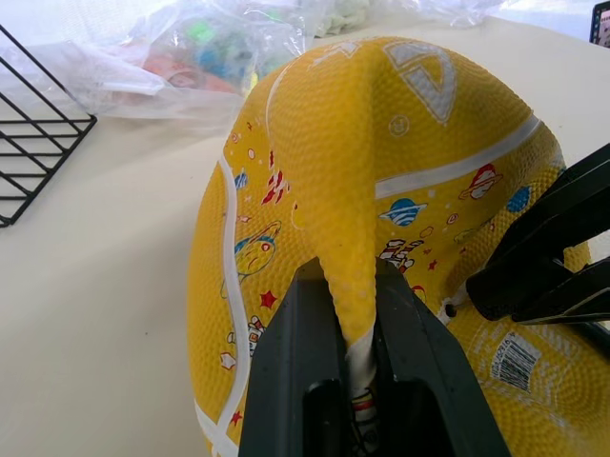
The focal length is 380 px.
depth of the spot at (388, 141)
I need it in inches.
3.6 inches
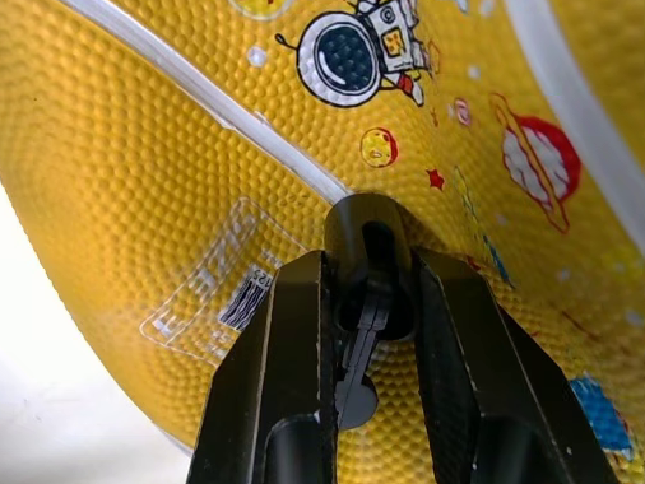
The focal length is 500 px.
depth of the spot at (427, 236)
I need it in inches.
4.1 inches
